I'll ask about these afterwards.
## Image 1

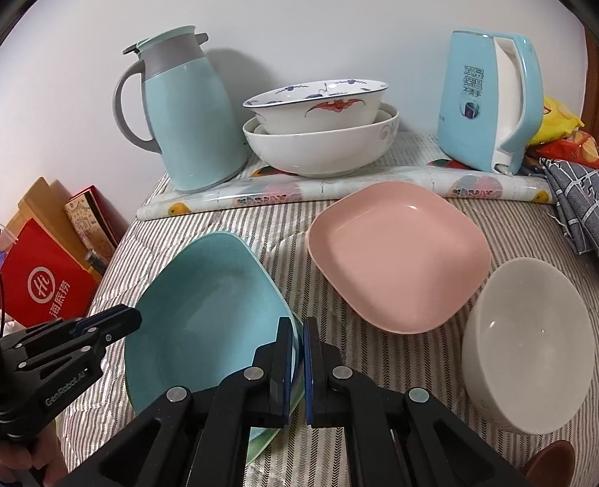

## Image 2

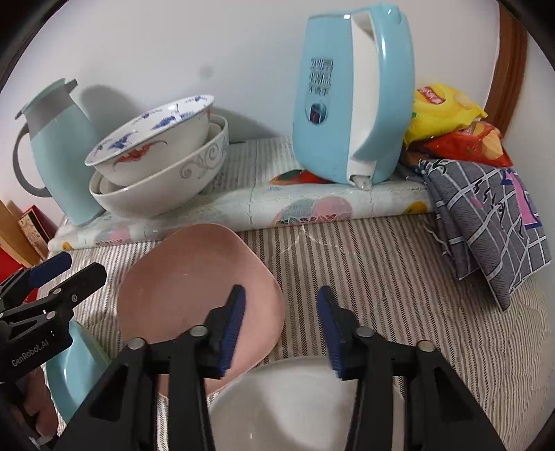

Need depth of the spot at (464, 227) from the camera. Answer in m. Around 0.156 metres
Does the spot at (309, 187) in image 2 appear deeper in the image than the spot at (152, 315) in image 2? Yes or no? Yes
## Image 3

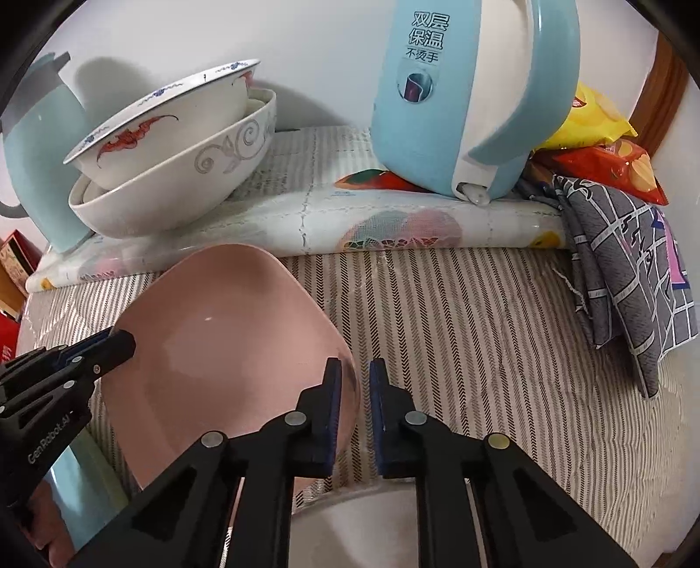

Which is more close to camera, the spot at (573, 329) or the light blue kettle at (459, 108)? The light blue kettle at (459, 108)
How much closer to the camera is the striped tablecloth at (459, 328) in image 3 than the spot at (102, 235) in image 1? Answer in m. 0.368 metres
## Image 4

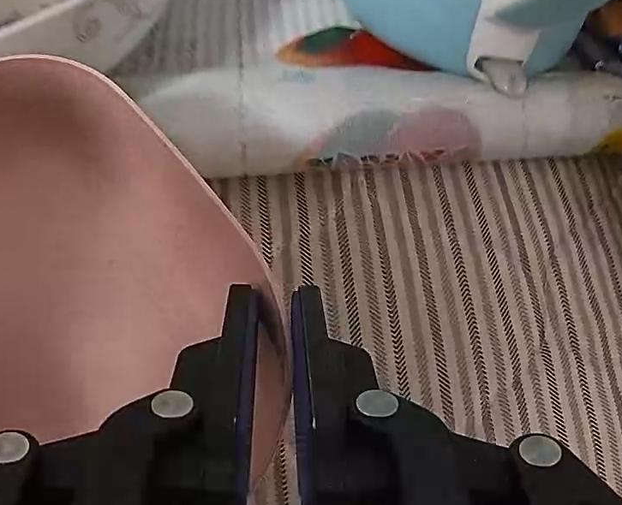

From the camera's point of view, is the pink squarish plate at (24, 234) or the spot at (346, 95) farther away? The spot at (346, 95)
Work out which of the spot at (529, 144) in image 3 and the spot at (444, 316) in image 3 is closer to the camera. The spot at (529, 144) in image 3
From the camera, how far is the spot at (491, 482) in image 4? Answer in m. Around 0.071 metres
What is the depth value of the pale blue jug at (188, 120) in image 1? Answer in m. Around 0.265 metres
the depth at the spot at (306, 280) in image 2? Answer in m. Around 0.190 metres
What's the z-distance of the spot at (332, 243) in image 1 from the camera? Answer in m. Around 0.229 metres
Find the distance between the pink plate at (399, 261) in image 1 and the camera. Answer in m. Around 0.209 metres
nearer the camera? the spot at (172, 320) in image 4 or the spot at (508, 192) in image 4 The spot at (172, 320) in image 4
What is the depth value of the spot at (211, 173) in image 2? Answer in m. Around 0.210 metres
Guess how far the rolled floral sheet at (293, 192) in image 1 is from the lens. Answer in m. Around 0.266 metres
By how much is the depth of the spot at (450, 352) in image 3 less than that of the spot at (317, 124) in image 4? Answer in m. 0.054 metres
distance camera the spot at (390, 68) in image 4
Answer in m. Around 0.244 metres
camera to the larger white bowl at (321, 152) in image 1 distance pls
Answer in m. Around 0.232 metres
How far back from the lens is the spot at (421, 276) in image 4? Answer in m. Around 0.212 metres
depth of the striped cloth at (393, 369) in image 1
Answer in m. Around 0.150 metres
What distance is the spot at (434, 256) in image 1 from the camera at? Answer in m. Around 0.205 metres
